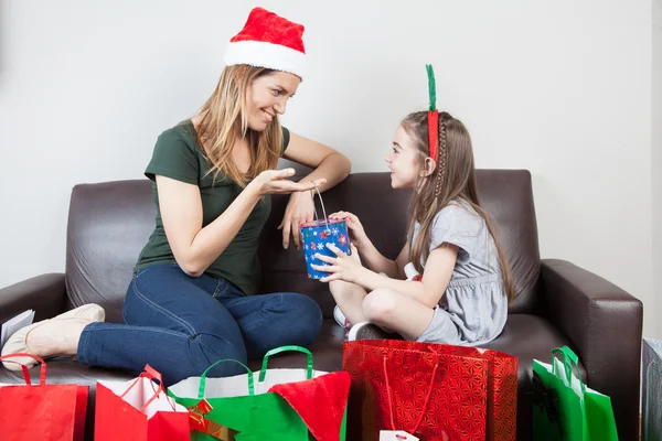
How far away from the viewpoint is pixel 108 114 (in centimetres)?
241

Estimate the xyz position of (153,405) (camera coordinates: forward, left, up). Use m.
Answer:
(1.35, 0.36, -0.38)

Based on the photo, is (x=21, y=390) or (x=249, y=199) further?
(x=249, y=199)

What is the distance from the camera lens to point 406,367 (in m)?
1.41

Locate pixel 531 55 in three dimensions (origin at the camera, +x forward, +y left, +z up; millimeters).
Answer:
(2309, -704, 580)

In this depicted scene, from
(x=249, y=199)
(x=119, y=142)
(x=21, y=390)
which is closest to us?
(x=21, y=390)

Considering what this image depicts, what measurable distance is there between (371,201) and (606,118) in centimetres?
90

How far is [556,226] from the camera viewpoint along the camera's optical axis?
2361 mm

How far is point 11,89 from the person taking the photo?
2414mm

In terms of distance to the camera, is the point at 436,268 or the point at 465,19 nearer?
the point at 436,268

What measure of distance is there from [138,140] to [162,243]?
2.32 feet

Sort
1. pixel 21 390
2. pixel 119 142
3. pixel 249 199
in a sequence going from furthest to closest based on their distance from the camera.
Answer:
pixel 119 142, pixel 249 199, pixel 21 390

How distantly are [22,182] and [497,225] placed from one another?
1.72 m

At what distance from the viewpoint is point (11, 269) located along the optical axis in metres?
2.48

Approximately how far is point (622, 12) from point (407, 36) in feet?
2.44

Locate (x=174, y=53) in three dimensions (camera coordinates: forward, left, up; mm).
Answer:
(2385, 567, 607)

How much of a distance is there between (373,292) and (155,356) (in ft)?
1.79

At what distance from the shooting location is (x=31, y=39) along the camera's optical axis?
2396mm

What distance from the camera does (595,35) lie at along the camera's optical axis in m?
2.29

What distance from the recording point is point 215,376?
1.53 metres

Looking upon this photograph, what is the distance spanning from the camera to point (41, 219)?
246cm

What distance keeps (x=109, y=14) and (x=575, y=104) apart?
5.57 ft

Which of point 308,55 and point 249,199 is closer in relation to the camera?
point 249,199
